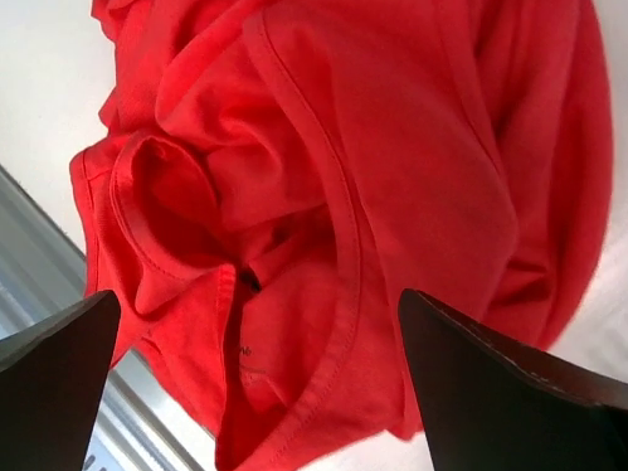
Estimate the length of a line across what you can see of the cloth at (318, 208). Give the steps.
True size ≈ 22.5 cm
Opposite edges: (78, 208), (607, 208)
Apparent size = 607 − 78 = 529 px
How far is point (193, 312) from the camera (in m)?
0.240
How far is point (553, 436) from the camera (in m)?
0.073
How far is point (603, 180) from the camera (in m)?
0.184
